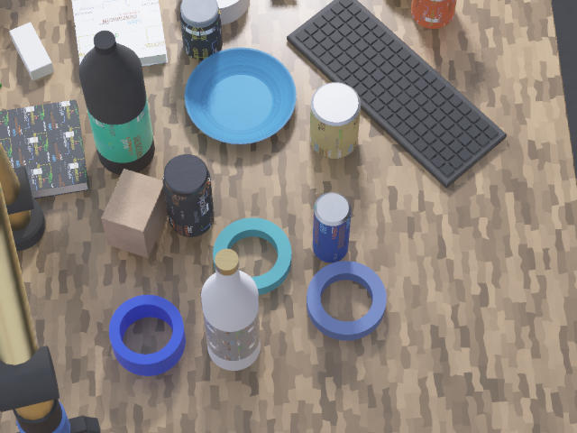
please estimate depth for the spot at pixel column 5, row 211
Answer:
Its depth is about 1.76 meters.
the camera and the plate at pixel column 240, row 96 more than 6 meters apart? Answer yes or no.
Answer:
No.
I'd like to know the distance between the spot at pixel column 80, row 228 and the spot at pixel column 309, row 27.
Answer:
approx 0.49 meters
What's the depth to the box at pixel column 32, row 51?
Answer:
Its depth is about 2.38 meters.
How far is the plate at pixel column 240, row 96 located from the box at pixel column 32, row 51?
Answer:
It's about 0.33 meters.
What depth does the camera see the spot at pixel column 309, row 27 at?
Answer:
Looks like 2.41 meters.
